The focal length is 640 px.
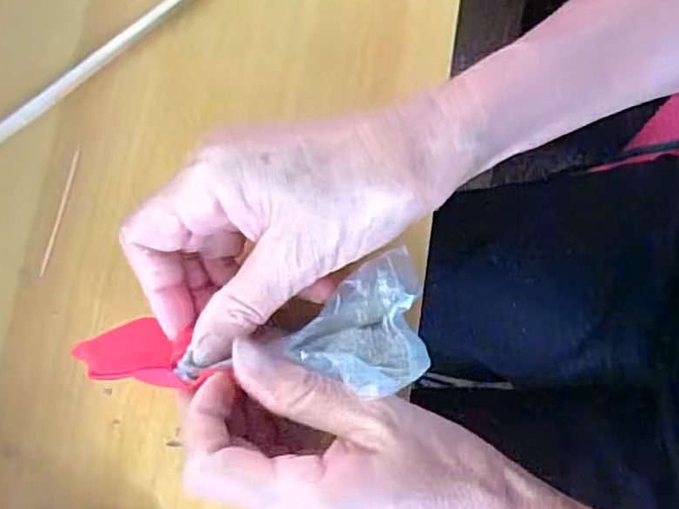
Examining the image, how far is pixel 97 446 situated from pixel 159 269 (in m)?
0.092

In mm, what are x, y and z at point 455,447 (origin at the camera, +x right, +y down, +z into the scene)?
(42, 70, 225)

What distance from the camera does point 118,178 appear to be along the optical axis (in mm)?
306

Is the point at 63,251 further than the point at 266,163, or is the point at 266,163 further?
the point at 63,251

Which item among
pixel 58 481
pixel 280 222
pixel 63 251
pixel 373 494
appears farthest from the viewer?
pixel 63 251

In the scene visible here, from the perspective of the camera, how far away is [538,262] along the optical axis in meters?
0.399

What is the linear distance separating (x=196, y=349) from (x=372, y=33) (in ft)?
0.622

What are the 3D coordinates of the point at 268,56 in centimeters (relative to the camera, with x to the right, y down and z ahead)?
(-3.4, -9.6, 32.7)

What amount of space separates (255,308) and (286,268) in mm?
19

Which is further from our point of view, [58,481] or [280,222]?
[58,481]

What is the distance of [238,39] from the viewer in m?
0.325

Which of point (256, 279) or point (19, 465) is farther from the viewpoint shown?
point (19, 465)

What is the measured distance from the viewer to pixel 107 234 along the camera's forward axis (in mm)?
303

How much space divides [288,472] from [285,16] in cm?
22.7

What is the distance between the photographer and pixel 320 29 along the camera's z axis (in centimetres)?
33.5

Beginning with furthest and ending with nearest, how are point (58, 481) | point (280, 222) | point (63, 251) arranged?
point (63, 251) > point (58, 481) > point (280, 222)

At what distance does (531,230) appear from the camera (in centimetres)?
39.5

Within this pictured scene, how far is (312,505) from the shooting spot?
0.206 m

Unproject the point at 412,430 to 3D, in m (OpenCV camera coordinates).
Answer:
(0.026, 0.063, 0.223)

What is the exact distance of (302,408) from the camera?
228 mm

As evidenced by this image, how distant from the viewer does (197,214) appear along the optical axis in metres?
0.232

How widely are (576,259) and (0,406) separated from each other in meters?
0.321
